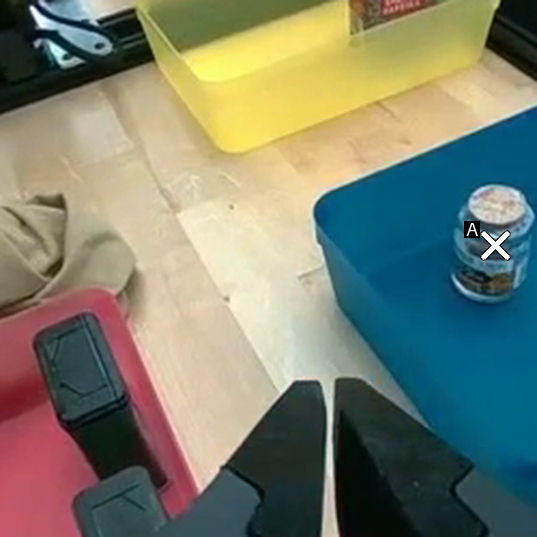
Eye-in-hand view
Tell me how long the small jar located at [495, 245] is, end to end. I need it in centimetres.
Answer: 6.6 cm.
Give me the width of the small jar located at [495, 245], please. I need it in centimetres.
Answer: 3.9 cm.
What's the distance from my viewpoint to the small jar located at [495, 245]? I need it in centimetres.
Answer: 36.6 cm.
